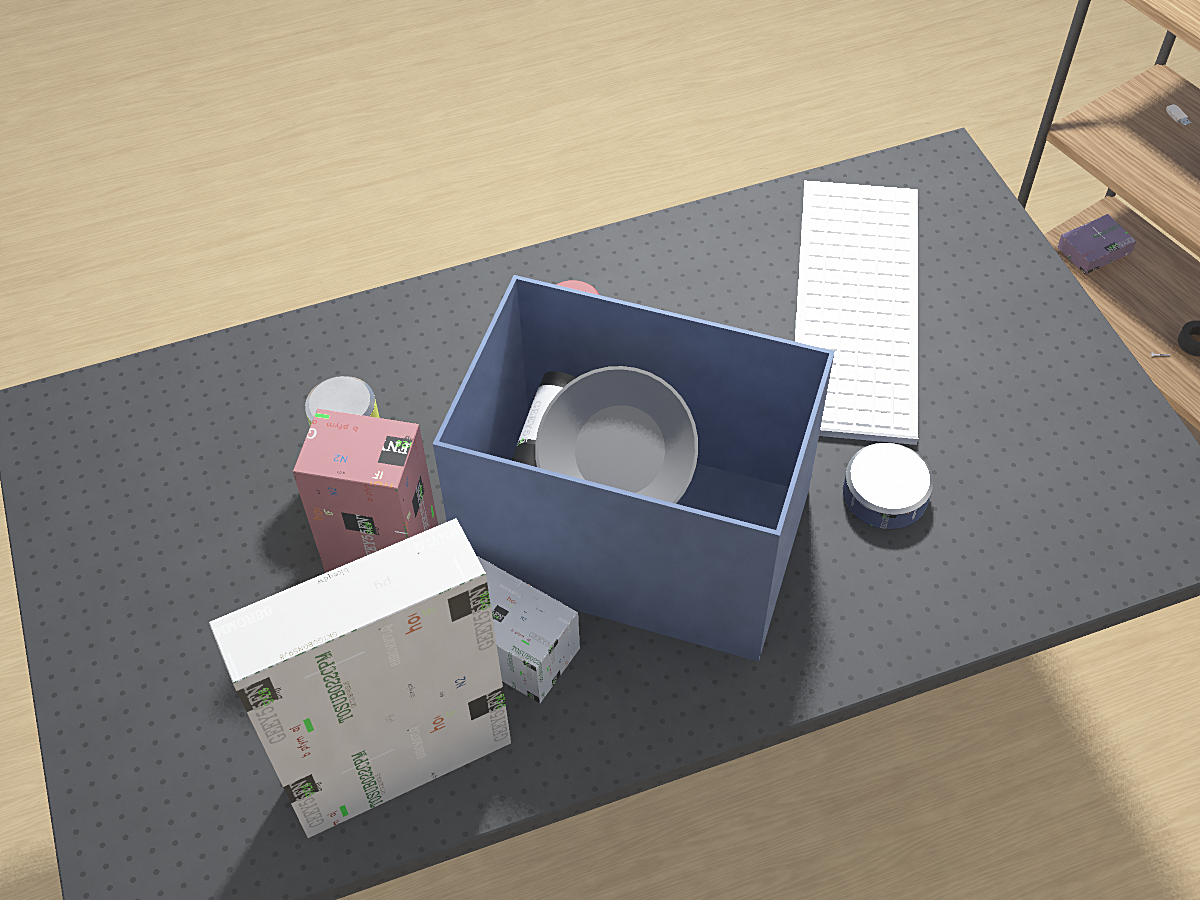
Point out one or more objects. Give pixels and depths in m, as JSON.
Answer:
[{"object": "box", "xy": [363, 485], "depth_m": 1.263}, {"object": "keyboard", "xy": [862, 306], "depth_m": 1.576}]

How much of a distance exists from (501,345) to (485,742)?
1.175ft

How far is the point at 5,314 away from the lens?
262.9cm

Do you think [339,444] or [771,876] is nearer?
[339,444]

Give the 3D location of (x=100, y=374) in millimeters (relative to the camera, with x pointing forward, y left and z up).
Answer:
(1556, 533, 81)

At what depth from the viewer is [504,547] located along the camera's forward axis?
1.330 m

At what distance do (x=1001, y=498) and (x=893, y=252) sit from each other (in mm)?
328

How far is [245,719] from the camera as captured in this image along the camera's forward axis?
132.2 cm

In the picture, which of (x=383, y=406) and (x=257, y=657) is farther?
(x=383, y=406)

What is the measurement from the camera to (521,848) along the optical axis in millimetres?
2044

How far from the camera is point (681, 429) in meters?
1.304

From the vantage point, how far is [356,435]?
1289mm

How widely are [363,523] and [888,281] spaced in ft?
2.130

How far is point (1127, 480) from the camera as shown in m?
1.461

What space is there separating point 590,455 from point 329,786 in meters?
0.369

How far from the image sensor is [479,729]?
125.3 cm

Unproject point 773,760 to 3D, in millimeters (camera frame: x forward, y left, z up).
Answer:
(2116, -252, -451)

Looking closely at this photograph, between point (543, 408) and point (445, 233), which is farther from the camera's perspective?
point (445, 233)
